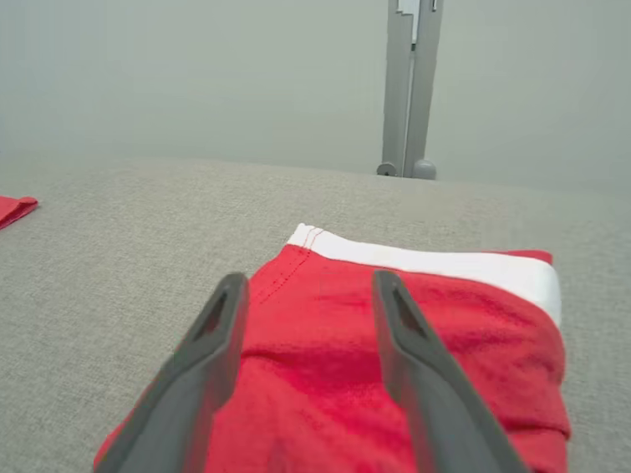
> Verify: the spot at (51, 215) has smaller depth from the camera than the spot at (79, 374).
Nope
> How far away does the spot at (604, 28) sit from the point where this was shot? (Unit: centimeters) Digits only.
53.3
> does the camera sit more than 100 centimeters from the spot at (263, 118)
Nope
> Which is nearest the camera out of the spot at (277, 377) and the spot at (41, 224)?
spot at (277, 377)
> what is distance of the spot at (489, 190) to the camera
(Unit: centimeters) Digits only.
34.9
> Distance from the spot at (604, 28) to the spot at (263, 118)? (Unit: centimeters) Digits only.
48.8
